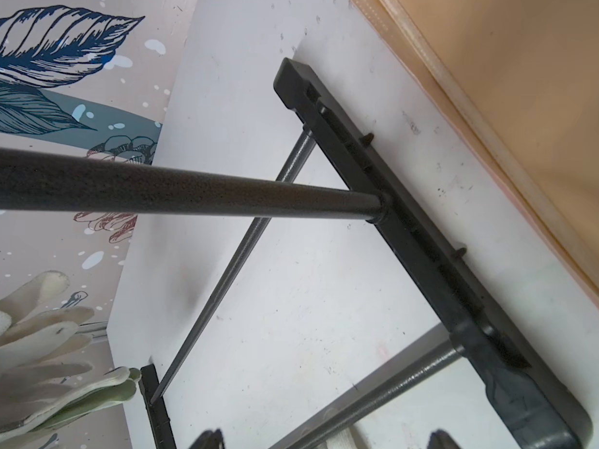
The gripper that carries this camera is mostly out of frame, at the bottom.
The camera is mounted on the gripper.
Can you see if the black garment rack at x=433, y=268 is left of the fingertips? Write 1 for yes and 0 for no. 0
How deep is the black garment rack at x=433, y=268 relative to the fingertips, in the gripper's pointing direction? 11 centimeters
